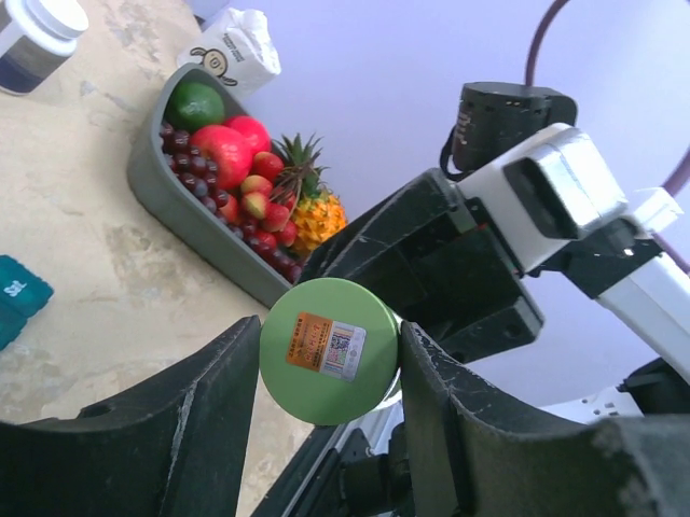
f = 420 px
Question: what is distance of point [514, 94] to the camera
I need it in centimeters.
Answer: It's 24.8 centimeters away.

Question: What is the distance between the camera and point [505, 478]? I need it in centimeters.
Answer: I'd say 5.1 centimeters.

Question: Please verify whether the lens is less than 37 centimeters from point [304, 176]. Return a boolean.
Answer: False

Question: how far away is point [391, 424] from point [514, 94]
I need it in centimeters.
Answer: 60.8 centimeters

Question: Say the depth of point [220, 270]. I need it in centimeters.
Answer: The depth is 49.6 centimeters.

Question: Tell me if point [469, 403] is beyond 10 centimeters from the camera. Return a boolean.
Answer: False

